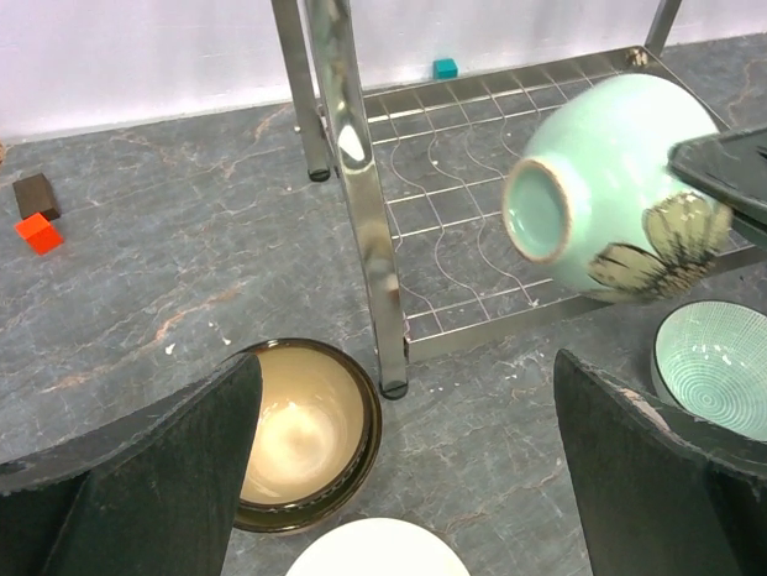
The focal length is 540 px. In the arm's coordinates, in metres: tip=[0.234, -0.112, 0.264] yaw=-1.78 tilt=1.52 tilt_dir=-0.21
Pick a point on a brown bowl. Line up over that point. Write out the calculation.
Brown bowl: pixel (318, 388)
Spot straight below the gripper: (409, 536)
Offset right in the picture ≈ -0.063 m
Offset up in the picture ≈ 0.097 m
Picture right, in the arm's axes = (cos(yaw), sin(yaw)) = (cos(-1.78), sin(-1.78)) = (-0.208, -0.978)
Picture up, in the arm's axes = (-sin(yaw), cos(yaw)) = (0.978, -0.208)
Move = offset right × picture right + offset up × picture up = -0.063 × (-0.208, -0.978) + 0.097 × (0.978, -0.208) = (0.108, 0.041) m
Target = tip + move = (0.234, -0.112) + (0.108, 0.041) = (0.342, -0.071) m
Distance to move = √(0.108² + 0.041²) = 0.116 m
Lined up to begin with (within 0.02 m)? 0.116 ≥ 0.02, so no
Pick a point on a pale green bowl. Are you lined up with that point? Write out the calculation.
Pale green bowl: pixel (733, 367)
Spot straight below the gripper: (409, 536)
Offset right in the picture ≈ 0.253 m
Offset up in the picture ≈ 0.126 m
Picture right, in the arm's axes = (cos(yaw), sin(yaw)) = (cos(-1.78), sin(-1.78)) = (-0.208, -0.978)
Picture up, in the arm's axes = (-sin(yaw), cos(yaw)) = (0.978, -0.208)
Move = offset right × picture right + offset up × picture up = 0.253 × (-0.208, -0.978) + 0.126 × (0.978, -0.208) = (0.071, -0.274) m
Target = tip + move = (0.234, -0.112) + (0.071, -0.274) = (0.305, -0.386) m
Distance to move = √(0.071² + (-0.274)²) = 0.283 m
Lined up (within 0.02 m)? 0.283 ≥ 0.02, so no
